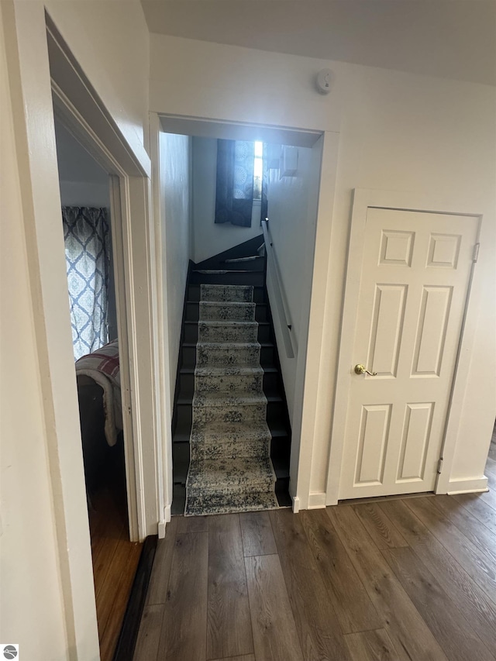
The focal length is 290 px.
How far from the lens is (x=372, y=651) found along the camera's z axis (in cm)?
123

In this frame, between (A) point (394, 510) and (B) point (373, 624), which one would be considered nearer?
(B) point (373, 624)

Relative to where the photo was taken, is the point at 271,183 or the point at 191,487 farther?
the point at 271,183

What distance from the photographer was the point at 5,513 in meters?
0.44

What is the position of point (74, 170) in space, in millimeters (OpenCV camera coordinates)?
(-1583, -1459, 2658)

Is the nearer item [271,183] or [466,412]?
[466,412]

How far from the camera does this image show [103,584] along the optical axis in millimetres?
1465

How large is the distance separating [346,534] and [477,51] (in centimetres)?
267

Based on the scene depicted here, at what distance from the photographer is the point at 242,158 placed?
4.16 meters

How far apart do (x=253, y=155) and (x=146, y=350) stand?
3.83m

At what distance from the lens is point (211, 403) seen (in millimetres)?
2350

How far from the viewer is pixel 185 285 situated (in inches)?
124

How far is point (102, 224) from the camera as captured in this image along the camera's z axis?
3078mm

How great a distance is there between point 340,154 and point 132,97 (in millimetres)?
1059

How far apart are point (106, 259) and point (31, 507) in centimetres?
306

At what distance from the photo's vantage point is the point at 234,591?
1.44 m

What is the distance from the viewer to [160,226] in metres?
1.51

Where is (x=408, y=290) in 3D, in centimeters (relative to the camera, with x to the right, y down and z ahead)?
(99, -25, 181)

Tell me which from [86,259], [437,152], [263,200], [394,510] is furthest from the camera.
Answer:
[263,200]

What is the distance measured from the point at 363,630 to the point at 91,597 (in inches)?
50.3

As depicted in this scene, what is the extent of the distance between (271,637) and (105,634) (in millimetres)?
710

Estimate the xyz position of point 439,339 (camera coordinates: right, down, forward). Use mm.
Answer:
(1261, 61, 1921)

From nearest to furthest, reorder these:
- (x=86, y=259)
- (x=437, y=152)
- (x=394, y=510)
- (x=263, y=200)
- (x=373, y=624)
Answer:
(x=373, y=624) → (x=437, y=152) → (x=394, y=510) → (x=86, y=259) → (x=263, y=200)
